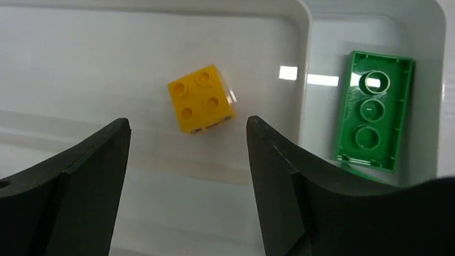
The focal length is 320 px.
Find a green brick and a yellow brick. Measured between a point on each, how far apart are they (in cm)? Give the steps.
Green brick: pixel (377, 80), depth ≈ 17.9 cm
Yellow brick: pixel (201, 104), depth ≈ 18.6 cm
Offset across the image ≈ 10.0 cm
Depth offset = 18.6 - 17.9 = 0.7 cm
Distance = √(offset across the image² + depth offset²) = √(10.0² + 0.7²) = 10.0 cm
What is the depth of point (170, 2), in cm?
20.5
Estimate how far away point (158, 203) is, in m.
0.210
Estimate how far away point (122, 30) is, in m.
0.223
